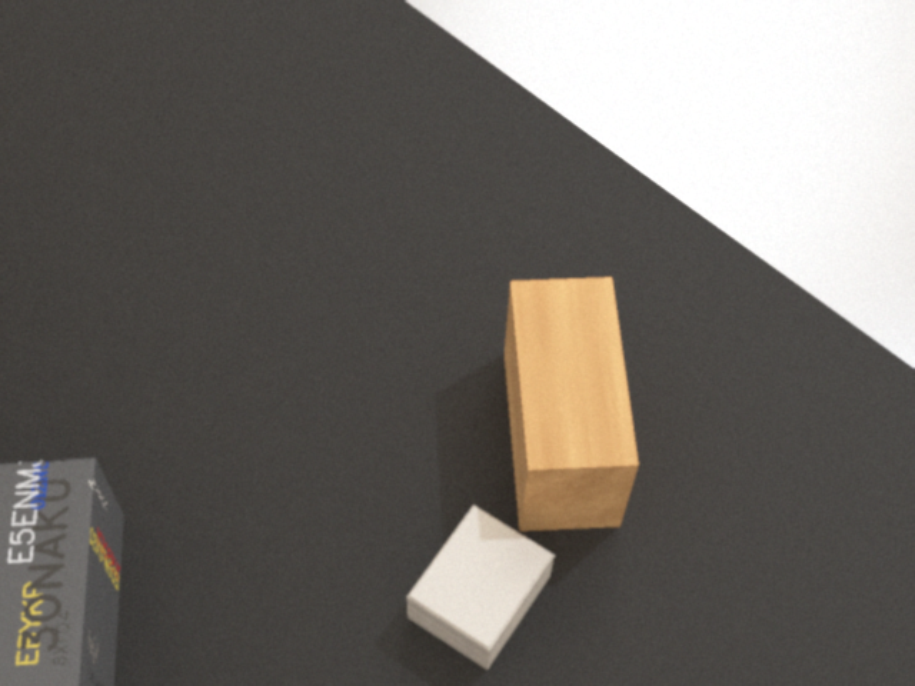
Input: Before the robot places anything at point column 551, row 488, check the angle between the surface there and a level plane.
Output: 90°
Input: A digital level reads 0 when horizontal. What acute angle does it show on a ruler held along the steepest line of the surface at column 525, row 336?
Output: 0°
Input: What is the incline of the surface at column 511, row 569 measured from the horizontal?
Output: 0°
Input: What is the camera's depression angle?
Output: 59°
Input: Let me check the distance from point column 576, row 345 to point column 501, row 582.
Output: 2 inches
